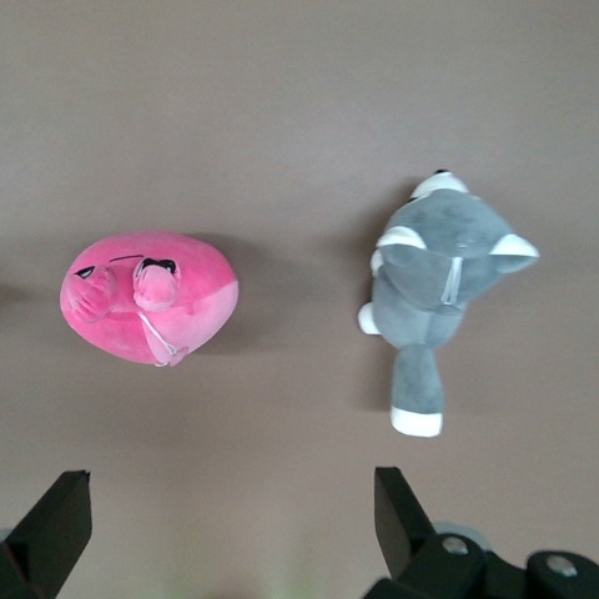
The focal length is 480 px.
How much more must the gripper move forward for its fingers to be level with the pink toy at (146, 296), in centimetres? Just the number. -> 25.6
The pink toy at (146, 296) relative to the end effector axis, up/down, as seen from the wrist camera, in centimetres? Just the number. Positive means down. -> -3.5
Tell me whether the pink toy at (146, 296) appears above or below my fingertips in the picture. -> Above.
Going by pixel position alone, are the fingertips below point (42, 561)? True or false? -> False.
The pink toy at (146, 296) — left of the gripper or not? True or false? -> True.
